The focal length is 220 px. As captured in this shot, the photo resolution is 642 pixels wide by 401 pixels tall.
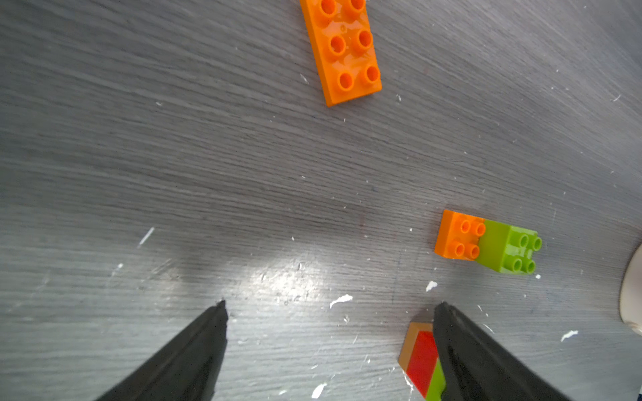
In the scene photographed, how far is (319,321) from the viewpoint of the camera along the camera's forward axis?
0.142 m

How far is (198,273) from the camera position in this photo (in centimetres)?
11.4

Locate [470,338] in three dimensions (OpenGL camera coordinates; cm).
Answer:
(4.7, -4.4, -7.3)

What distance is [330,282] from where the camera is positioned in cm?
14.1

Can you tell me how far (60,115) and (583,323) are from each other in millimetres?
492

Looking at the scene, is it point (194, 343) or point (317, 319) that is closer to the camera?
point (194, 343)

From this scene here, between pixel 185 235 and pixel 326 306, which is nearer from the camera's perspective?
pixel 185 235

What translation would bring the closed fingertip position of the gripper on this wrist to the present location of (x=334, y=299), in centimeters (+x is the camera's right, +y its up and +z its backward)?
(0.5, -1.3, -4.8)

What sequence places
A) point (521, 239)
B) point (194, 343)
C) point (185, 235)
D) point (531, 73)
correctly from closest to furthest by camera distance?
point (194, 343) < point (185, 235) < point (521, 239) < point (531, 73)

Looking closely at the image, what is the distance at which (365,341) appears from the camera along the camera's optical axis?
15.7 centimetres

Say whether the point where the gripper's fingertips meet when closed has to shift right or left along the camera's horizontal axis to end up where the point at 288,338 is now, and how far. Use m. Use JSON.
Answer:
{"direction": "left", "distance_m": 0.023}

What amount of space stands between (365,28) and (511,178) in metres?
0.170

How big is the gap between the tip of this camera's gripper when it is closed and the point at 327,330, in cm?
6.0

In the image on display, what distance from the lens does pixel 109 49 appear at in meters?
0.091

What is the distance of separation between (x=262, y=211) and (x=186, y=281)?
0.161 ft

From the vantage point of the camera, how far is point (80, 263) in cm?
9.7

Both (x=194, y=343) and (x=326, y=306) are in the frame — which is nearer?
(x=194, y=343)

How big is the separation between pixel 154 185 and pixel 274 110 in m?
0.065

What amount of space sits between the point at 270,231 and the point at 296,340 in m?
0.068

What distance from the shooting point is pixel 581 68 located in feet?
0.669

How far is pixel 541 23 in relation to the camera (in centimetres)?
17.8

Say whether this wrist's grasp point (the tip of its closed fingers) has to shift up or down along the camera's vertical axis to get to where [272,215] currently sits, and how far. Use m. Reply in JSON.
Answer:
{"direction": "up", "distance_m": 0.039}

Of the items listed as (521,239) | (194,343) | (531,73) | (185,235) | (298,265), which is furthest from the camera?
(531,73)

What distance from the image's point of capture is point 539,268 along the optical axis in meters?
0.222

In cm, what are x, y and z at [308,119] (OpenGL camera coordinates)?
(-1.0, 3.8, -12.3)

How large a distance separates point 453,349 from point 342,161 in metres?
0.095

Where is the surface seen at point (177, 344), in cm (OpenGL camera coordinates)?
(-4.7, -4.5, -7.1)
